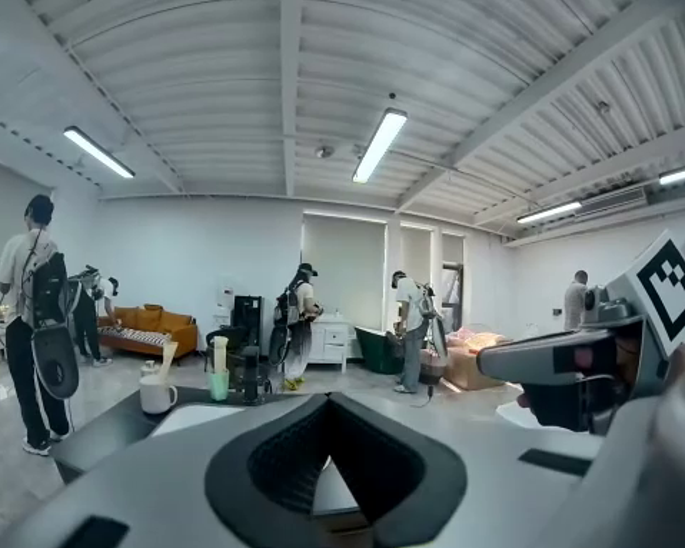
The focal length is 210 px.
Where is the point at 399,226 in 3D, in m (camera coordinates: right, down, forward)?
(1.042, -0.862, 3.883)

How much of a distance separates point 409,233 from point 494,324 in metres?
2.668

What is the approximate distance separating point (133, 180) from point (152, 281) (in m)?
1.759

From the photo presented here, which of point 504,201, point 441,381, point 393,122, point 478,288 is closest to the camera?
point 393,122

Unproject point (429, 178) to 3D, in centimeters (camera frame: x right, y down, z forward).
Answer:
(118.3, -129.4, 274.4)

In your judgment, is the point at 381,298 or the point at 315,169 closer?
the point at 315,169

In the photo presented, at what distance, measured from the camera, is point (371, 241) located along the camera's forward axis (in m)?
3.810

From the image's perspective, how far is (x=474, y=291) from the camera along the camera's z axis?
13.431 ft

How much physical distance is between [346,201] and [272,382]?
9.397 feet

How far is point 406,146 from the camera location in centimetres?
230.1

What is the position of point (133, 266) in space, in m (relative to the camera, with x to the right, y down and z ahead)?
(-3.359, -0.177, 2.601)

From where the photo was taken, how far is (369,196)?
352.8 cm

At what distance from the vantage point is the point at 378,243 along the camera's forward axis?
384.2cm

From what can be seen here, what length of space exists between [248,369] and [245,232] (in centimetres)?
303.5

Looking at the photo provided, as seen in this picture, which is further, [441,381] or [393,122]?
[441,381]

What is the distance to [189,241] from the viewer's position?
292.4cm

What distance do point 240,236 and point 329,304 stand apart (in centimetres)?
179.0

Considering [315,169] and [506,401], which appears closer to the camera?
[506,401]

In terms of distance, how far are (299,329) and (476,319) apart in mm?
3730

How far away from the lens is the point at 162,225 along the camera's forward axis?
2.811m

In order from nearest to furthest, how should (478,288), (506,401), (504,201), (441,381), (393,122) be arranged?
(393,122) → (506,401) → (441,381) → (504,201) → (478,288)

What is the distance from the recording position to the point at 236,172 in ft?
9.210

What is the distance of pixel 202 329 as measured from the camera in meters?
2.839
